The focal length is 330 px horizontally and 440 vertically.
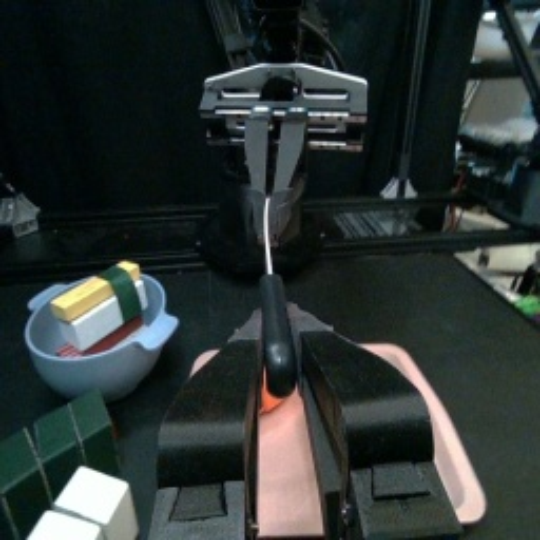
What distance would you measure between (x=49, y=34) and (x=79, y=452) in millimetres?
669

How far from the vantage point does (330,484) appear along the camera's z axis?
0.334 ft

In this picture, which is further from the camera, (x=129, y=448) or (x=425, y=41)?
(x=425, y=41)

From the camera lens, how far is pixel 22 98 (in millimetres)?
672

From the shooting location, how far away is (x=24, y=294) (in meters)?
0.500

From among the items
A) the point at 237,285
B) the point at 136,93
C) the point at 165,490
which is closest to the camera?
the point at 165,490

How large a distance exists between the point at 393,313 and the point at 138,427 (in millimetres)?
342

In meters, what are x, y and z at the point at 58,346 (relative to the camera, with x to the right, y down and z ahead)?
(-0.217, 0.057, 0.334)

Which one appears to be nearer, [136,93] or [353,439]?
[353,439]

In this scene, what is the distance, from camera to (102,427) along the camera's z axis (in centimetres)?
25.0

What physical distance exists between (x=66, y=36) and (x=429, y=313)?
762 millimetres

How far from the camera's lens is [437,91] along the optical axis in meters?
0.754

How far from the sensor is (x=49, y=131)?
0.698m

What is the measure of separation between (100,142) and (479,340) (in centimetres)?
75.8

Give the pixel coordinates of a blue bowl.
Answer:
[93,359]

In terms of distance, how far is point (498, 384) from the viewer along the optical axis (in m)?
0.357

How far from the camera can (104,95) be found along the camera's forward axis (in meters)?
0.688

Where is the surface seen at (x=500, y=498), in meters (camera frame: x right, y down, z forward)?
(0.183, 0.135, 0.260)
